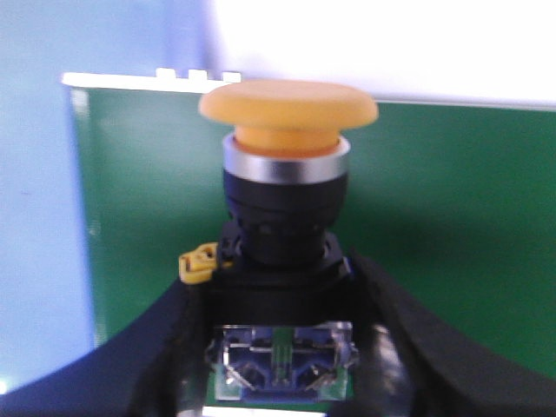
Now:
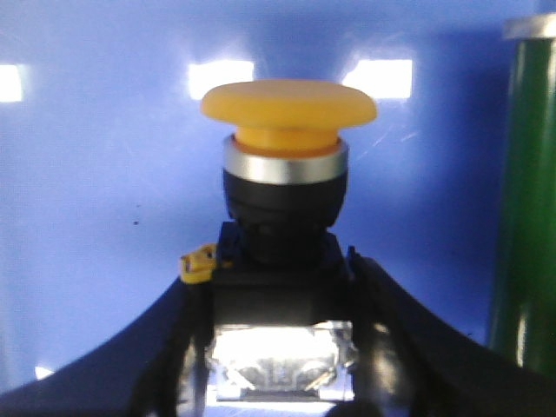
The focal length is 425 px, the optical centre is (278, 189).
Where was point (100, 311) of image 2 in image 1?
out of view
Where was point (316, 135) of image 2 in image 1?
moved
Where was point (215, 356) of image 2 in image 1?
moved
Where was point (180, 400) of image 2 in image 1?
on the gripper
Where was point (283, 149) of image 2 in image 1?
moved
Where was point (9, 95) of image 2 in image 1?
out of view
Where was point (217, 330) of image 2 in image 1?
moved
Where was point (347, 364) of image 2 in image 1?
moved
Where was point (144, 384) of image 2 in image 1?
on the gripper
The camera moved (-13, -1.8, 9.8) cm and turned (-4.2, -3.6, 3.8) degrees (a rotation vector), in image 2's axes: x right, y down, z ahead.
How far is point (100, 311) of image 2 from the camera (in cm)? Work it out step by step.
Match in image 1: out of view, so can't triangulate
Depth: about 19.0 cm
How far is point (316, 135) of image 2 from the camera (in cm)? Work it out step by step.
Match in image 1: it moved, so can't triangulate
Depth: about 9.6 cm
